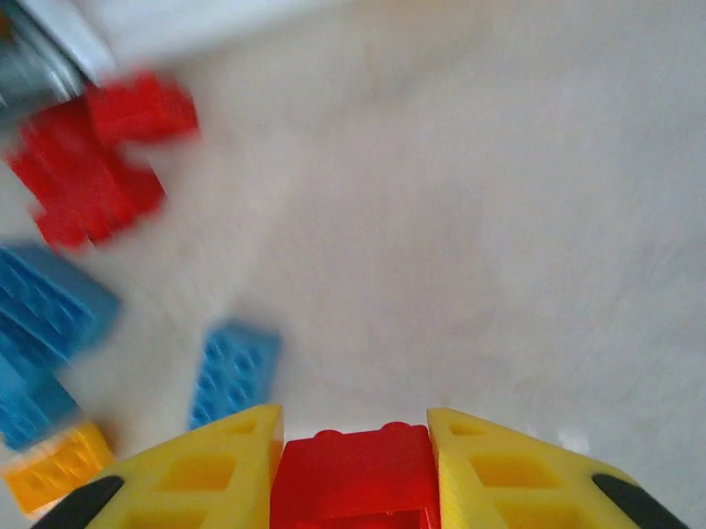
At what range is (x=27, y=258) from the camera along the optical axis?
21.4 cm

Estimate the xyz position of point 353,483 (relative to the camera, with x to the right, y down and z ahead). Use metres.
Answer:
(0.001, 0.038, 0.075)

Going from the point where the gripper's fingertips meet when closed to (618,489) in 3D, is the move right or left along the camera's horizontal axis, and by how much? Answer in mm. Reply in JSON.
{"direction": "right", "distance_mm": 35}

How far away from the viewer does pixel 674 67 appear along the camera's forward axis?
16.1 centimetres

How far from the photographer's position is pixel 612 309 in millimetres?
177

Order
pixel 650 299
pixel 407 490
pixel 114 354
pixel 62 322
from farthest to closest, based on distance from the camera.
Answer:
pixel 114 354
pixel 62 322
pixel 650 299
pixel 407 490

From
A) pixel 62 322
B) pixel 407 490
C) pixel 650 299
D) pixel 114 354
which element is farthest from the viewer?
pixel 114 354

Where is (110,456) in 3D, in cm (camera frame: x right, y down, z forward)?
(-12.4, 10.0, 22.5)

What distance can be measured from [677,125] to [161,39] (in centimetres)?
20.3

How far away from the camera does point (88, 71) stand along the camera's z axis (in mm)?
179

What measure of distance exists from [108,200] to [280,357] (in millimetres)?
105

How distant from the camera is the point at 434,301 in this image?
0.634 ft

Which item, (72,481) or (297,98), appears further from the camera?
(72,481)

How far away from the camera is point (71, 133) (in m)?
0.202

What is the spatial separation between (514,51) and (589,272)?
0.095 metres

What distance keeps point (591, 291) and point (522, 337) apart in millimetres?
34

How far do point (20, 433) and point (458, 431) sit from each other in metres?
0.256

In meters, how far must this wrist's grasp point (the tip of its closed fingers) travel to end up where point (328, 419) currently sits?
0.127

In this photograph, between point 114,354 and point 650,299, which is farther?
point 114,354

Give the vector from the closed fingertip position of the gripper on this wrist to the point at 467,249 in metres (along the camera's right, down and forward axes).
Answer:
(0.050, -0.042, 0.094)

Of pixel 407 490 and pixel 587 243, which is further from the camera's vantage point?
pixel 587 243

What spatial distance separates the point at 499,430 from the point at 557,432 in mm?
138

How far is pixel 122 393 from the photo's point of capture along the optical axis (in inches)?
9.36

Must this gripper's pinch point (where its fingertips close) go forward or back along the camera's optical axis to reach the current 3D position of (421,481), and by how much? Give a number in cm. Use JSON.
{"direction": "back", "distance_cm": 2.1}

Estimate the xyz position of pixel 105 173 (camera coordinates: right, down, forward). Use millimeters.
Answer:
(-104, -40, 185)

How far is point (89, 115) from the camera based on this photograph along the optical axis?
208 millimetres

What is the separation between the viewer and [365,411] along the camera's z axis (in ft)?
0.681
